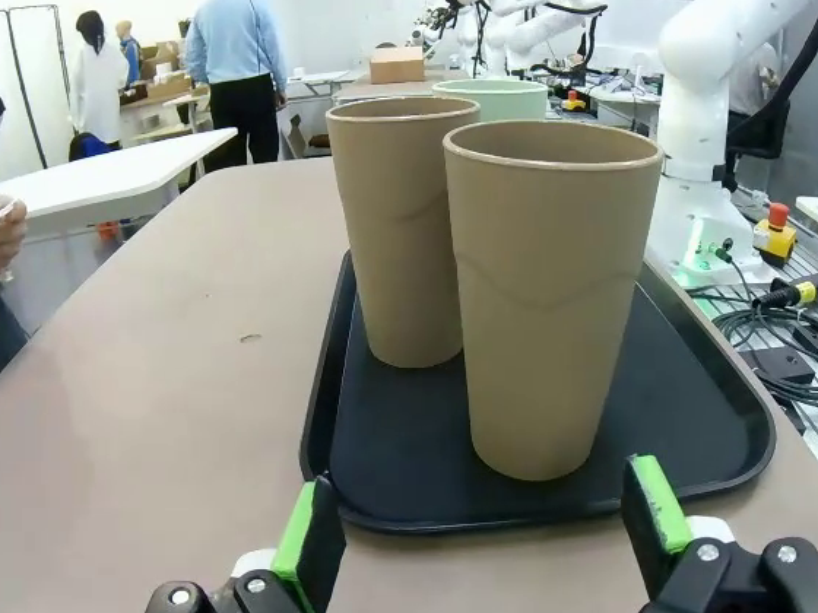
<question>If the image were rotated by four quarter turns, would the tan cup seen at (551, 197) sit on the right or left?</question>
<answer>Right.</answer>
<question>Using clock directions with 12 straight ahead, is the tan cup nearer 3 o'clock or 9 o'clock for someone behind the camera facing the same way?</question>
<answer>3 o'clock.</answer>
